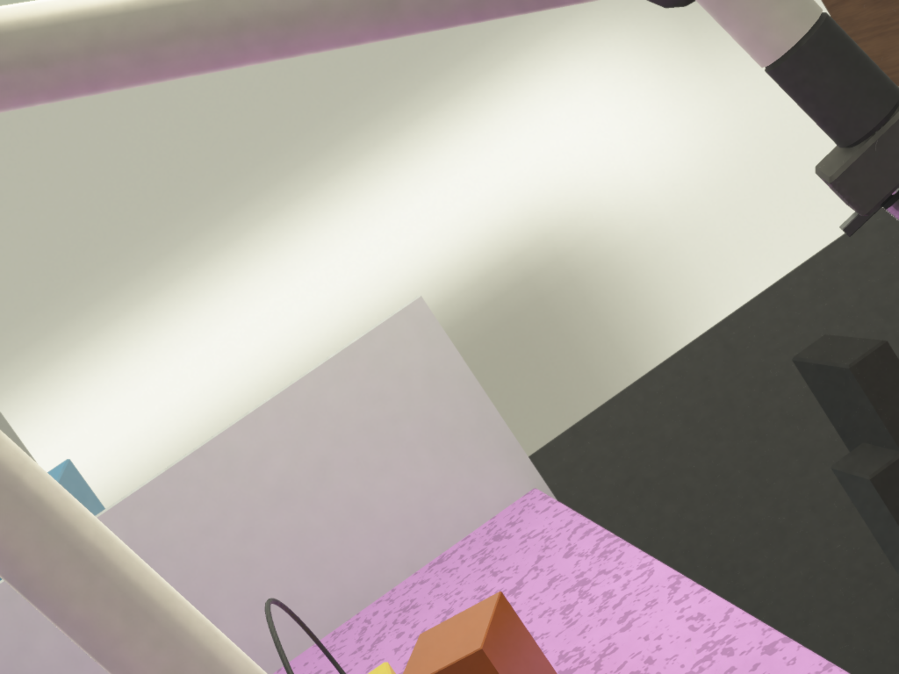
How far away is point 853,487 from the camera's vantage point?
2.42 m

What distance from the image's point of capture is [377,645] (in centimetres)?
132.4

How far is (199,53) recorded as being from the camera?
2.122 feet

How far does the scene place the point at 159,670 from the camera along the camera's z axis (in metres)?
0.60

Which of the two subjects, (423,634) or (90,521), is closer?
(90,521)

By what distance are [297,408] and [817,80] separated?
2.511 feet

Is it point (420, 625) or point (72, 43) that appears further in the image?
point (420, 625)

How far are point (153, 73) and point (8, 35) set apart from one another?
0.203 ft

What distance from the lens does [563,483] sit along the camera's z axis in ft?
15.86

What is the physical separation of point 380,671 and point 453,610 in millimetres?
161

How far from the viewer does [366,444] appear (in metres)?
1.45

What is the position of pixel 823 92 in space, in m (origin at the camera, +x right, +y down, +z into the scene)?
(0.186, -0.122, 0.769)

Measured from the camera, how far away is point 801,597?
3.08m

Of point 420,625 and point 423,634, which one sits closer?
point 423,634

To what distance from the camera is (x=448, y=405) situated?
145.7cm

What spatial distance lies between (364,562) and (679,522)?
8.321ft

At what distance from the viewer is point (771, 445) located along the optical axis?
13.112 feet

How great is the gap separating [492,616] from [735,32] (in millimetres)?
387

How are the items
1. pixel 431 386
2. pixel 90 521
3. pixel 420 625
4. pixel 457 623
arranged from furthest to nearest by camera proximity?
pixel 431 386 → pixel 420 625 → pixel 457 623 → pixel 90 521

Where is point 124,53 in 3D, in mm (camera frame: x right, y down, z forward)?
(-133, -116, 630)

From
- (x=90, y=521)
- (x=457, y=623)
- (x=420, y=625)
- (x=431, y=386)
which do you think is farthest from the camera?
(x=431, y=386)

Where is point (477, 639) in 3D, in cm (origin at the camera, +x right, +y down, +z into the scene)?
(1.7, 18.1, 92.4)

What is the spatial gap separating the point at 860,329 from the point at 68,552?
159.82 inches
